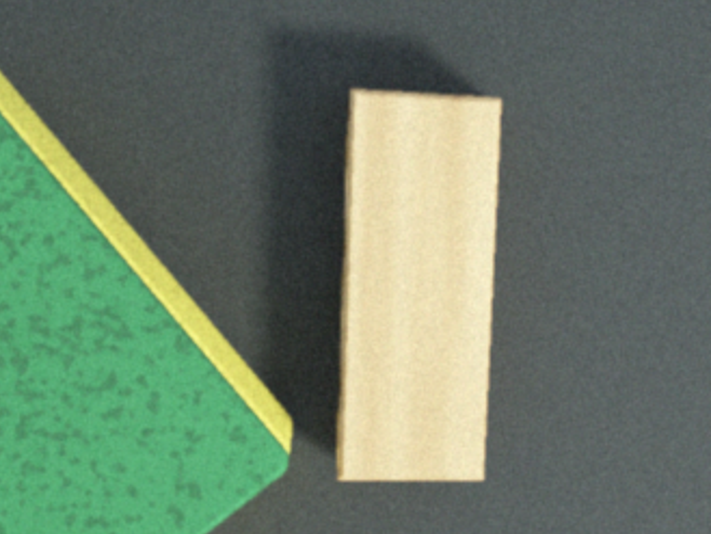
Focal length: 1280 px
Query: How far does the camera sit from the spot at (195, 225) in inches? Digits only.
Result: 9.7
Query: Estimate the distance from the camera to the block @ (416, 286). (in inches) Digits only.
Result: 9.1
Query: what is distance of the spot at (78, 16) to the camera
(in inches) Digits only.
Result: 9.5
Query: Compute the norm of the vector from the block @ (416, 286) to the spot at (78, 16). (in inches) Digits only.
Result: 3.0
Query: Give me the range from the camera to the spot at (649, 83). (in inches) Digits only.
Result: 9.7
